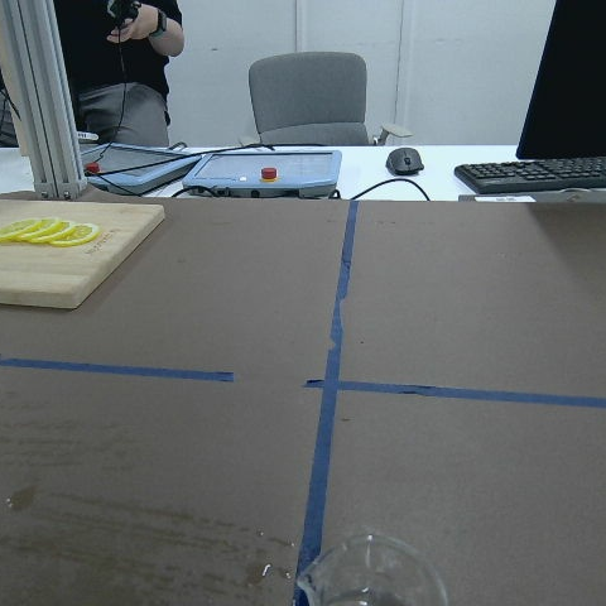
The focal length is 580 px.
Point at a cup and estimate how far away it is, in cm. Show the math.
Pixel: (373, 568)
Edge pixels: (304, 570), (434, 570)
Size in the image = 434 - 304 = 130 px
Actual size ≈ 6.3 cm
Distance from the camera = focal length * actual size / size in the image = 580 * 6.3 / 130 = 28.1 cm
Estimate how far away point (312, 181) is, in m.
1.082
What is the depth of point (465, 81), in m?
2.439
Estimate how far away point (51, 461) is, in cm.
36.1
